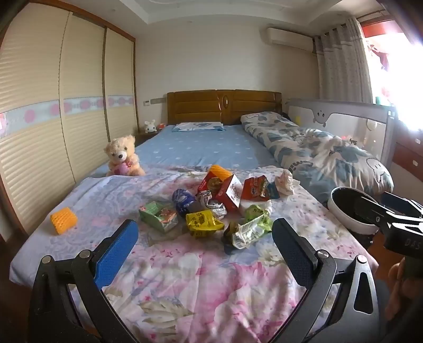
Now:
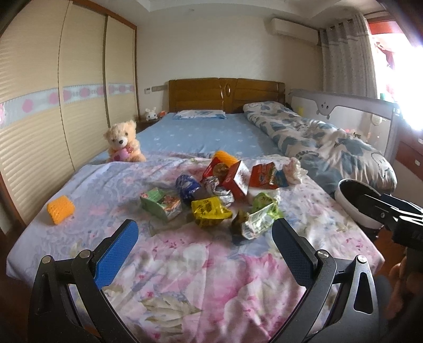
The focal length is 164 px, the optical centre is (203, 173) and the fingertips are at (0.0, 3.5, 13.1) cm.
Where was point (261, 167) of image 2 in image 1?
[252, 181]
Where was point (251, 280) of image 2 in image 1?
[240, 286]
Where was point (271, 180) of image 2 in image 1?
[262, 193]
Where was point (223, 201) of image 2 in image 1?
[216, 213]
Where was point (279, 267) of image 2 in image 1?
[268, 274]
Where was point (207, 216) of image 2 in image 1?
[200, 228]
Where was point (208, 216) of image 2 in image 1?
[201, 228]
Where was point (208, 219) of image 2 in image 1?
[201, 231]
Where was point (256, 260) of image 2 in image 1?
[246, 268]
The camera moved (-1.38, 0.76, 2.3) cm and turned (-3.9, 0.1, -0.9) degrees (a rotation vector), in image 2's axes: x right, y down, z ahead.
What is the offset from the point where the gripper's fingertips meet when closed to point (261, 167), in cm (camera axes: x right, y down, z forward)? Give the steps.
Match in image 1: (252, 181)
Lens distortion: small
With the camera's turn undone = (252, 181) rotated by (3.9, -0.1, 0.9) degrees = (252, 171)
Disparity in x = 252 - 261 = -9 px, too small to triangulate
Depth by eye ~ 35.8 cm
Right of the camera ~ 13.0 cm
Down from the camera ~ -1.3 cm
From the fingertips = (right, down, depth) - fingertips = (13.0, -1.3, 35.8) - (0.0, 3.5, 13.1) = (13.0, -4.8, 22.7) cm
Between the fingers? no
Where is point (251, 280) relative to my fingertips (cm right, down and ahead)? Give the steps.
Match in image 1: (240, 286)
Lens distortion: too large to triangulate
Depth by eye ~ 18.5 cm
Right of the camera ~ 6.6 cm
Down from the camera ~ 14.9 cm
From the fingertips = (right, down, depth) - fingertips = (6.6, 14.9, 18.5) - (0.0, 3.5, 13.1) = (6.6, 11.4, 5.4) cm
Between the fingers? no
